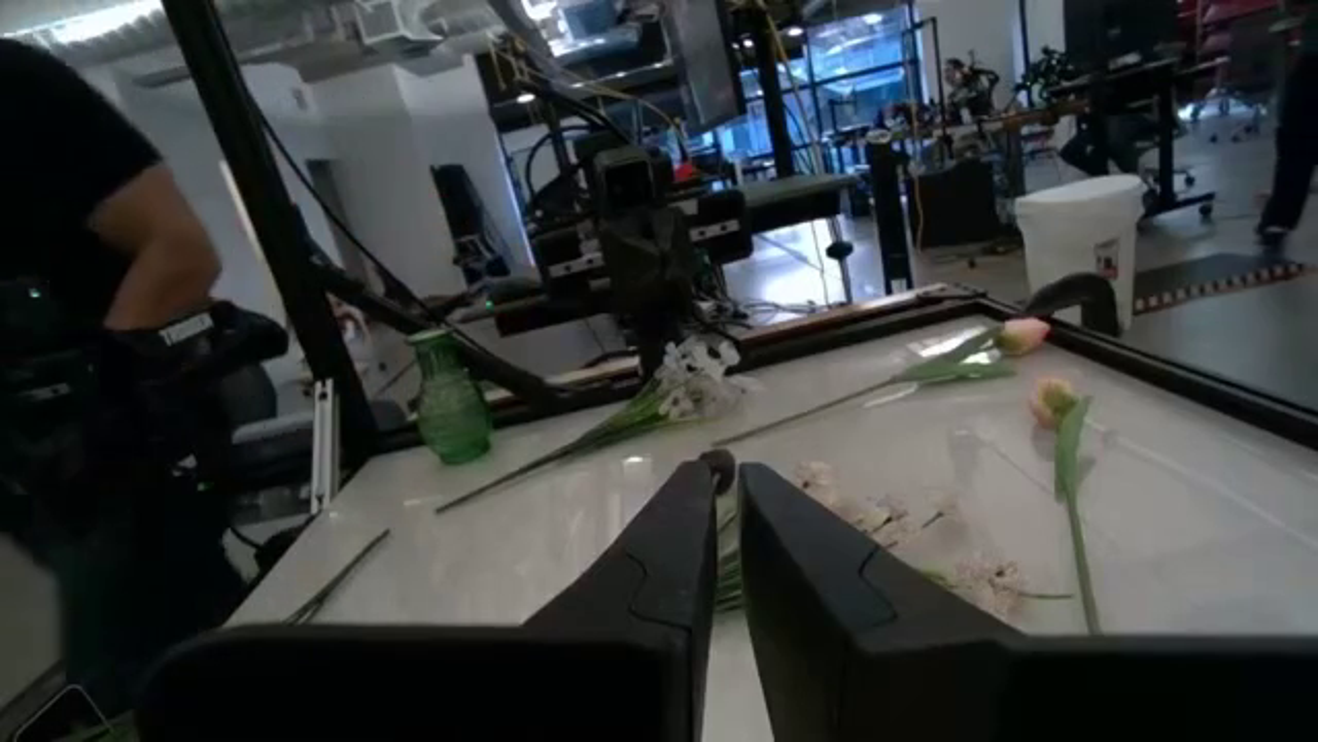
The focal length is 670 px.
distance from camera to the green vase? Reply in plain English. It's roughly 0.66 m from the lens.
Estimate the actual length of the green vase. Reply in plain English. around 0.14 m
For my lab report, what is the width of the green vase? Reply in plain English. Probably around 0.06 m.
